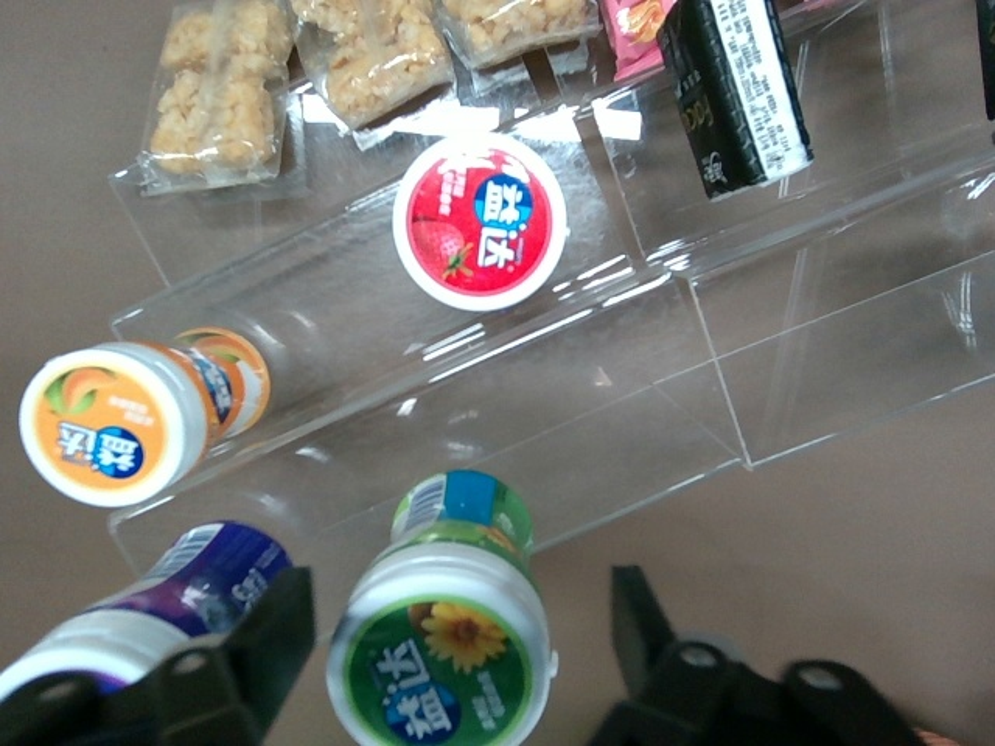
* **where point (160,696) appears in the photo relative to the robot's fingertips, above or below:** below
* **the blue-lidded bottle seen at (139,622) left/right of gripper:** left
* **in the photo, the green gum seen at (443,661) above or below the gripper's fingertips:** below
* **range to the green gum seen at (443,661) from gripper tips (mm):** 20
